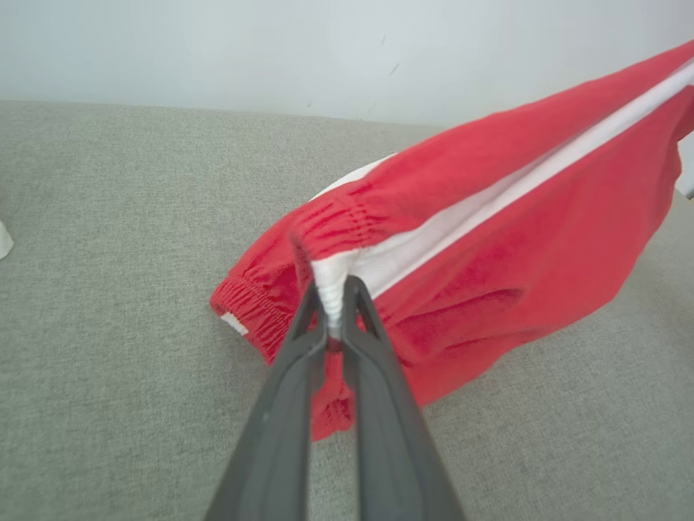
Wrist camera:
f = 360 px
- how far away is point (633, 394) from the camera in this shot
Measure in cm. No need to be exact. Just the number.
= 24
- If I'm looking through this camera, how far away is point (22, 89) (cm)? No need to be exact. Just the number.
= 37
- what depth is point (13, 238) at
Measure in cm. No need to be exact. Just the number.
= 18
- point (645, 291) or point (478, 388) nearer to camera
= point (478, 388)
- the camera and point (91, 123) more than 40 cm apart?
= No.
